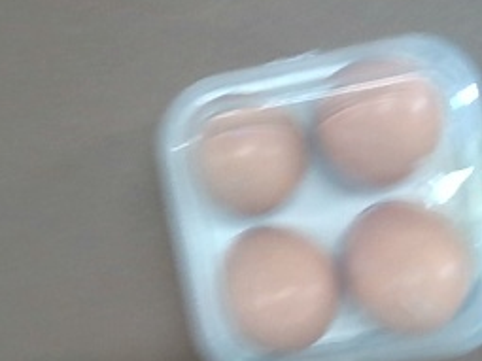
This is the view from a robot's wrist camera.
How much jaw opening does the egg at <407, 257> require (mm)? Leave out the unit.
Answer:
40
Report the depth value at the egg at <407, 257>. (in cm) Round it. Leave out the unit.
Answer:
23
